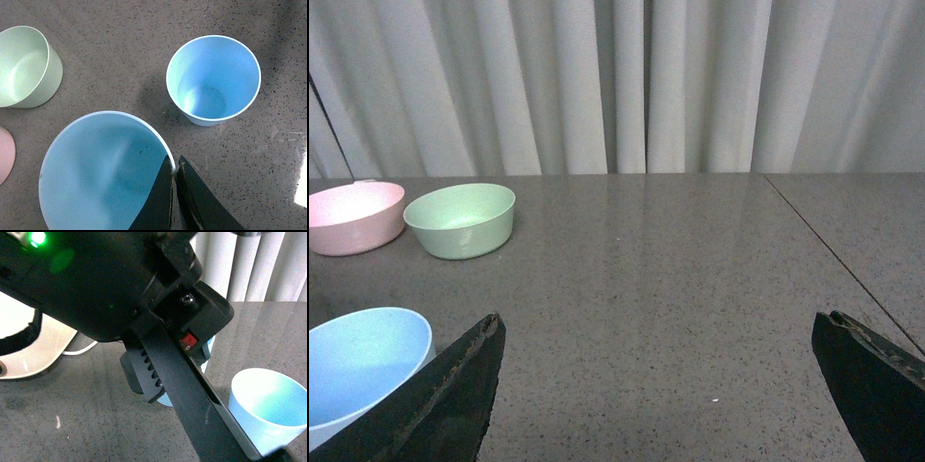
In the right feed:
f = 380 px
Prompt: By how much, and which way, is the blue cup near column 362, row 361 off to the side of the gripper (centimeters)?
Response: Maybe 15.9 cm left.

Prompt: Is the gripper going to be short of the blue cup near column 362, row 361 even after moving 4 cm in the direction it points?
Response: Yes

